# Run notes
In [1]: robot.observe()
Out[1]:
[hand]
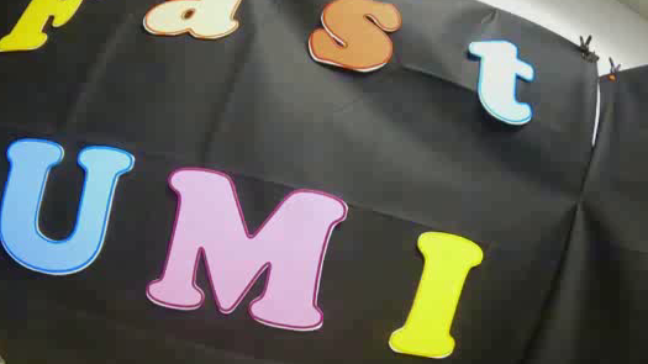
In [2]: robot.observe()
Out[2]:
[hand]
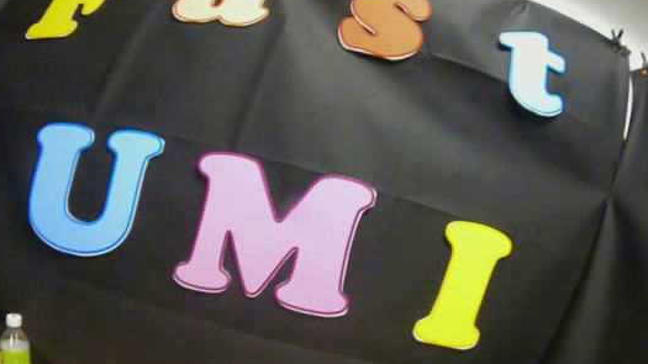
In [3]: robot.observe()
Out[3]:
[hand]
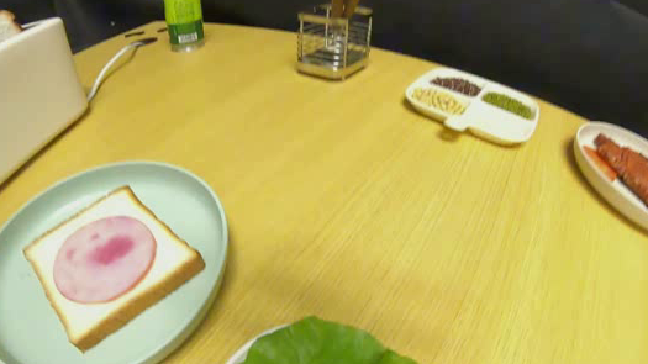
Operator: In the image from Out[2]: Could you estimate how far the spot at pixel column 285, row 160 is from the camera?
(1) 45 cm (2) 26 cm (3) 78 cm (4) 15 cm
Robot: 3
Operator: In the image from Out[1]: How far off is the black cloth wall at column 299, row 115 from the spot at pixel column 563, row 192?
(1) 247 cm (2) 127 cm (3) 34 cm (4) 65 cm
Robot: 4
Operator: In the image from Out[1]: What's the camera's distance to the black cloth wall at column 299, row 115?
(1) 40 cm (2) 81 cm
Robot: 2
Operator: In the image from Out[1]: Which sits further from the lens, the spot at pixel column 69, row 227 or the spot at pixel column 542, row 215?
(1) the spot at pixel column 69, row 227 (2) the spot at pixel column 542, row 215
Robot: 2
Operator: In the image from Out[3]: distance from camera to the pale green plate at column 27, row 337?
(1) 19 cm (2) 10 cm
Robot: 1
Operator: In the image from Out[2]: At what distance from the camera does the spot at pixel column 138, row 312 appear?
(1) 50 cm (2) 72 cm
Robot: 2
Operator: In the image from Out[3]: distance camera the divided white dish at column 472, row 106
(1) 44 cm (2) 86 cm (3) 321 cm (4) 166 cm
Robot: 1
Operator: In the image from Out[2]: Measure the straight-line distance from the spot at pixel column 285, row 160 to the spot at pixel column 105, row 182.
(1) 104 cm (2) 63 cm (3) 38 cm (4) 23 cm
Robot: 3
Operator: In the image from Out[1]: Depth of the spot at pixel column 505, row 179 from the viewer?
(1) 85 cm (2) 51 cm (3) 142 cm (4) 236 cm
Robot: 1
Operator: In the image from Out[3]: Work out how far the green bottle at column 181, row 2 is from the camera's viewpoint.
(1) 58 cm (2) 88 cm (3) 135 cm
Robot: 1
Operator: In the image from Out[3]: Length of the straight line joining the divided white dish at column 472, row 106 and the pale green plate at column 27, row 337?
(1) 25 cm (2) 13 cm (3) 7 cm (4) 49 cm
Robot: 4
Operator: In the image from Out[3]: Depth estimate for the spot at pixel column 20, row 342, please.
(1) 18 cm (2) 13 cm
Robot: 1
